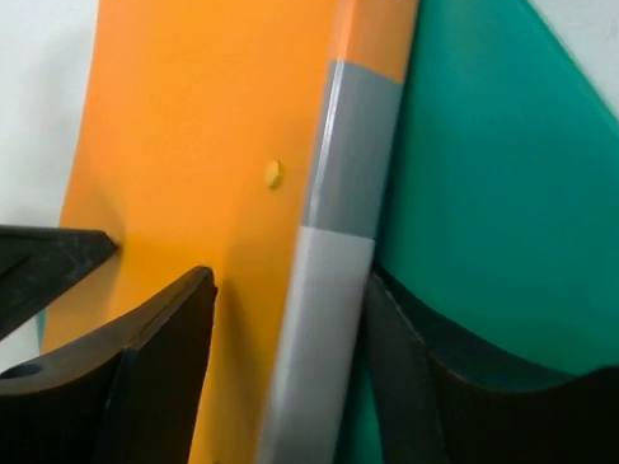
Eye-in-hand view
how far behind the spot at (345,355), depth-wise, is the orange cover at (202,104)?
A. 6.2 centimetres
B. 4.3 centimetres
A
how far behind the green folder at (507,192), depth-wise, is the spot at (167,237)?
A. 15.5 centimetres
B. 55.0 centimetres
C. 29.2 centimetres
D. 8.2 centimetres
D
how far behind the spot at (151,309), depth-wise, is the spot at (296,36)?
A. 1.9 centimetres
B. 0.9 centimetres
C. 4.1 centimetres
C
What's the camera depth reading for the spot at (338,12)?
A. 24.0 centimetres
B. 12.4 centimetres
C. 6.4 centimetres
B
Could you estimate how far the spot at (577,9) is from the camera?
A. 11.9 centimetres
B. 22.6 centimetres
A
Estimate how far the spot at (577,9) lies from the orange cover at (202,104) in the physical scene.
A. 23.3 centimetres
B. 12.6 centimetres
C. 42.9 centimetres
B
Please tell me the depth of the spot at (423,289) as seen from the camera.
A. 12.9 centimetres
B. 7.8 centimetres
A
